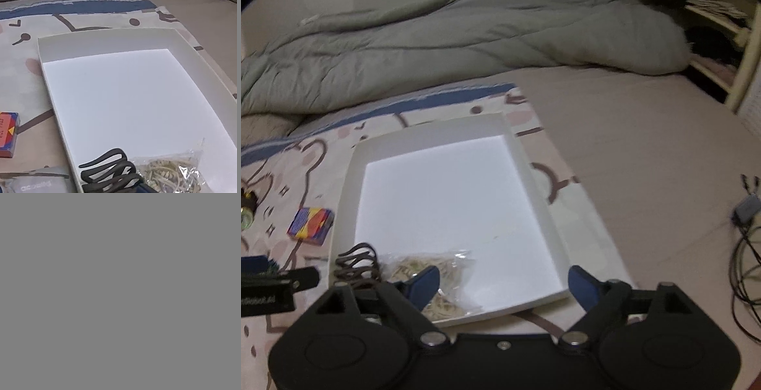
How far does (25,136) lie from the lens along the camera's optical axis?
0.282 meters

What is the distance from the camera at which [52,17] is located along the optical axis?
0.448 m

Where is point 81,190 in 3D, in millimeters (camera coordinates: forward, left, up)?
(200, 32, -86)

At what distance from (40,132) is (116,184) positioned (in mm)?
131

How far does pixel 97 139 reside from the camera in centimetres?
30.0

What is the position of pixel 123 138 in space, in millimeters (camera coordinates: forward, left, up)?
(309, -7, -55)

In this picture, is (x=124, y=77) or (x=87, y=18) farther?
(x=87, y=18)

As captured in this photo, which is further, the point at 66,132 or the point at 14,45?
the point at 14,45

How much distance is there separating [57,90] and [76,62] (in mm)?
72

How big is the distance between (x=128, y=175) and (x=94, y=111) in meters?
0.124

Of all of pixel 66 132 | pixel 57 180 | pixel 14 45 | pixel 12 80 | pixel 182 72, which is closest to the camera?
pixel 57 180

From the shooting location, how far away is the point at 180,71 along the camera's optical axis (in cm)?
44.0

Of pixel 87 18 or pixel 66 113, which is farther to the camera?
pixel 87 18

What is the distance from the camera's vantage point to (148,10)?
0.551 metres

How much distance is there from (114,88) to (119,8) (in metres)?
0.280

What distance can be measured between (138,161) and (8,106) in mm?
196

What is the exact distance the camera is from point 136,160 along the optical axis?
0.284 metres

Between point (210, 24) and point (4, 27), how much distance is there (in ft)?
1.868

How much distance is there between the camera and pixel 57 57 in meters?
0.383

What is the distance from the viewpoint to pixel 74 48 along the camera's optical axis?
388 millimetres

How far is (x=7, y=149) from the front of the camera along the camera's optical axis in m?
0.247

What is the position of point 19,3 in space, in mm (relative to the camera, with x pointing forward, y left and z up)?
(530, 241, 252)

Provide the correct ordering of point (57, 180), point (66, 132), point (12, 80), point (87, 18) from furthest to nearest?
1. point (87, 18)
2. point (12, 80)
3. point (66, 132)
4. point (57, 180)
